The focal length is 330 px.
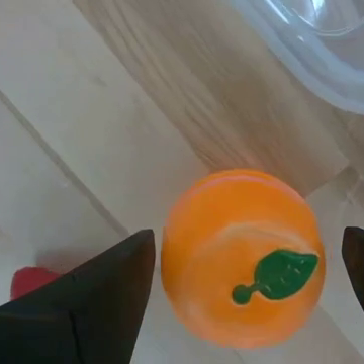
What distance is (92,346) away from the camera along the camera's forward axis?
0.222 feet

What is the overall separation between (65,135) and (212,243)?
0.08m

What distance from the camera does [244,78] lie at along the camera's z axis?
0.12 meters

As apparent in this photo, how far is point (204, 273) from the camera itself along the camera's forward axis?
0.289ft

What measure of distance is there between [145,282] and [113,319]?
20 mm

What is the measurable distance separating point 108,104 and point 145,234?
0.06 meters

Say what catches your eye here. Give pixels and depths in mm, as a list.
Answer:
- orange toy fruit (241,256): 86 mm

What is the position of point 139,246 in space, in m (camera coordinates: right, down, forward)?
(-0.011, 0.018, 0.092)

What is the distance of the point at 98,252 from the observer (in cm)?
14.5

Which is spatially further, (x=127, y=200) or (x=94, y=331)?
(x=127, y=200)

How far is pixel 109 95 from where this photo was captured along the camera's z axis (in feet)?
0.42

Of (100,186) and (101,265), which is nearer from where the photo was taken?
(101,265)

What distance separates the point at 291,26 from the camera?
0.11 meters

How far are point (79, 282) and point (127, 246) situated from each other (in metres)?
0.02

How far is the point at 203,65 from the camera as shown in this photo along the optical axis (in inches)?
4.69

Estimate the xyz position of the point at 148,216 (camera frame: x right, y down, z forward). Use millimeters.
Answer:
(-13, 14, 137)

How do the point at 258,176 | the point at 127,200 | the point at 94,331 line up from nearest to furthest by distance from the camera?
the point at 94,331 → the point at 258,176 → the point at 127,200

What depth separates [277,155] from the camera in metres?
0.12
